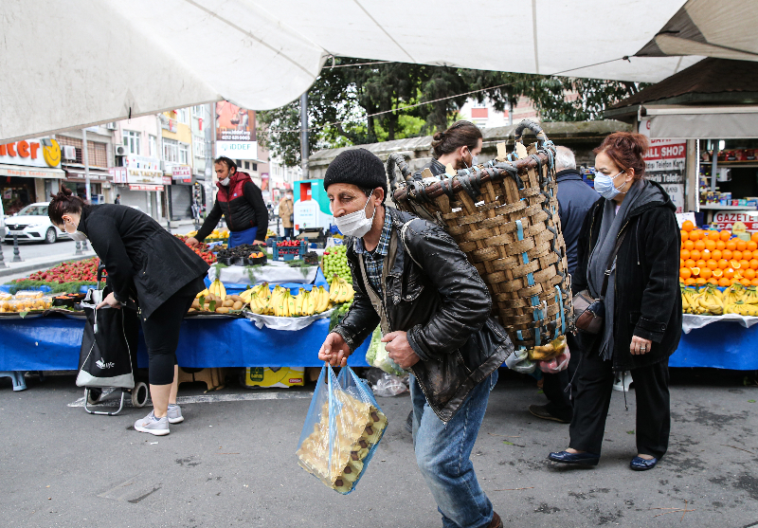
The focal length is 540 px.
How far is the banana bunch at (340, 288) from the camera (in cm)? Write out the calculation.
Edges: (336, 274), (336, 303)
Real size ≈ 26.5 cm
Size in the image = 303 - 274 = 29 px
Depth = focal length · real size / size in the image = 540 · 26.5 / 29 = 493.4 cm
